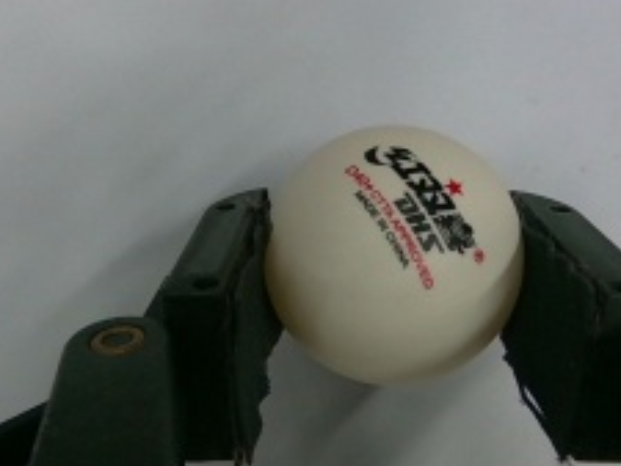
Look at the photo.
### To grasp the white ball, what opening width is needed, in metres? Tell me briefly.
To fit around the white ball, the fingers should spread 0.033 metres.

